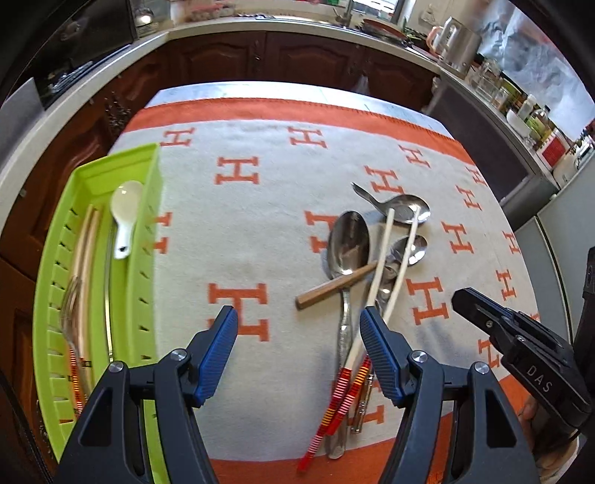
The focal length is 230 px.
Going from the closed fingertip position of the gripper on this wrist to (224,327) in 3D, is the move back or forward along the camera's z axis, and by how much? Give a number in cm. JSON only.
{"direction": "back", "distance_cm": 3.4}

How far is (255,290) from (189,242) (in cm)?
7.2

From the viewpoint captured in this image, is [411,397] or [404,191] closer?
[411,397]

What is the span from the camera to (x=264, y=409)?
0.438 ft

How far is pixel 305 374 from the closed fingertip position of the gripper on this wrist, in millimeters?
58

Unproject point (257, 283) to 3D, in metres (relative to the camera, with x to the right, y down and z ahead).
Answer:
(-0.030, 0.024, 0.177)

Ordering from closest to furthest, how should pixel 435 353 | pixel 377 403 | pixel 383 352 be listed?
pixel 383 352 < pixel 377 403 < pixel 435 353

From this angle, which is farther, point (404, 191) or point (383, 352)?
point (404, 191)

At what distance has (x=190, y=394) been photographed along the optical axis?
59 millimetres

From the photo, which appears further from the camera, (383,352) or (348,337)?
(348,337)

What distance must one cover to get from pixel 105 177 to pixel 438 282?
0.374 metres

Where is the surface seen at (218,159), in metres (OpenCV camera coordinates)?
(-0.088, -0.105, 0.233)

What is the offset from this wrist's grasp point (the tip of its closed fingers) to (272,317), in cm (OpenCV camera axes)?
(-1.7, 1.4, 3.6)

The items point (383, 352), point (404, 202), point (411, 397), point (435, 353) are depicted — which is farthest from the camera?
point (404, 202)

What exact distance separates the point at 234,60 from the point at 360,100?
1.799 feet

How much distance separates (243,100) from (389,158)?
246 millimetres

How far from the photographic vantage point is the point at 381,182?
0.833 ft

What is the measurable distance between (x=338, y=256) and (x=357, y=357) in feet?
0.272

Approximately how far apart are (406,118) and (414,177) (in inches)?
8.79

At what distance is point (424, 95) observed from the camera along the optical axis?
28.87 inches

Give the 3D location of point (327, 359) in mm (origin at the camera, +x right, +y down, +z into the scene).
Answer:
(24, 80, 157)

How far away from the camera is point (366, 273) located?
18.2 centimetres

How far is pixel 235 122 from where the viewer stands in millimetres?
272

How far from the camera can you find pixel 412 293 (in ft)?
0.632

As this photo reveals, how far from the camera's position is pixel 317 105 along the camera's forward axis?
1.066 ft

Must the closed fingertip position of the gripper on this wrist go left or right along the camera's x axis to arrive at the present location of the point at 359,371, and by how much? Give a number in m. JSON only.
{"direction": "right", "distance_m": 0.047}

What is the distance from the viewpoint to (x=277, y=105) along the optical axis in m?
0.308
